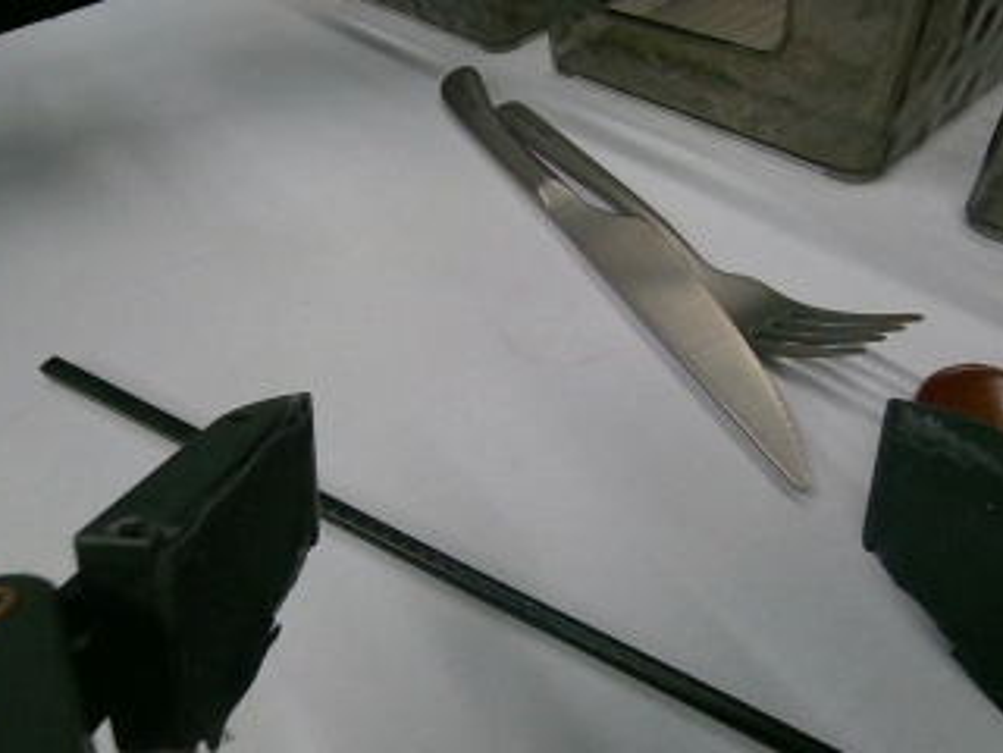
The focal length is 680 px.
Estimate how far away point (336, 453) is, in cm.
17.1
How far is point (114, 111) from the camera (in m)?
0.34
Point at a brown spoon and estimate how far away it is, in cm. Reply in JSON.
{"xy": [979, 390], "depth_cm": 13.3}
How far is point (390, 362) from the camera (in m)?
0.19
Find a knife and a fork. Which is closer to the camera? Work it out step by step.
Knife: at (640, 265), depth ≈ 19.2 cm
Fork: at (788, 327), depth ≈ 17.0 cm
Compare the depths: 17.0 < 19.2
Closer: fork
